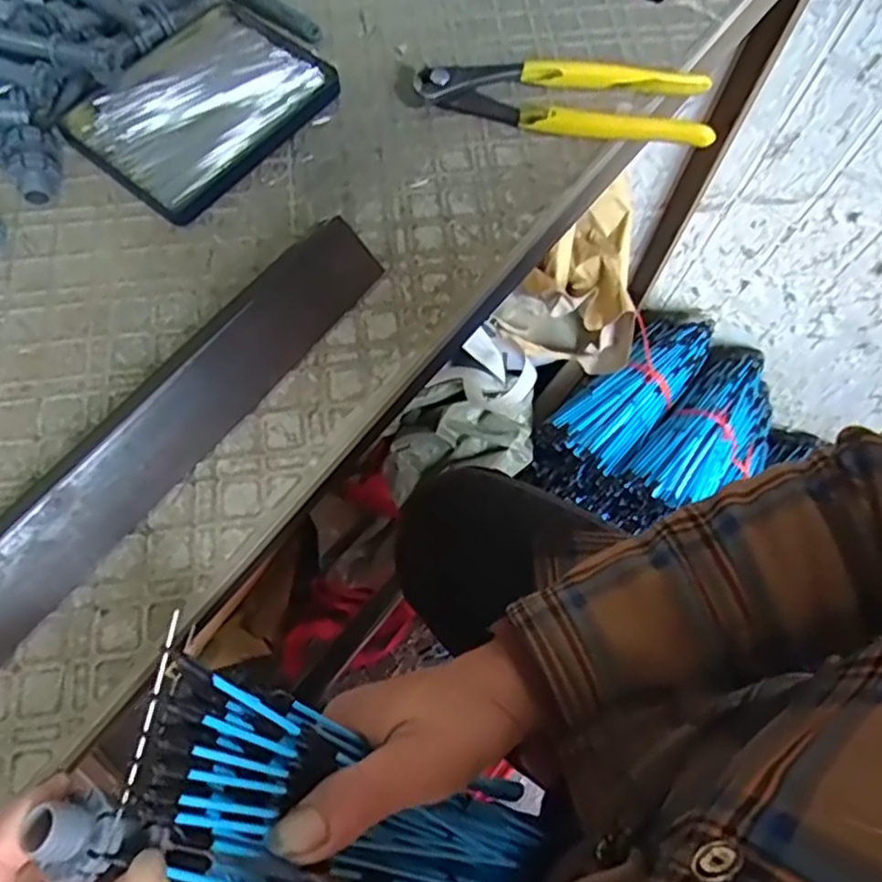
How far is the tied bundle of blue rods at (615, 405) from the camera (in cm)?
103.2
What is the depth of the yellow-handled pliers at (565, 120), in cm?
39.0
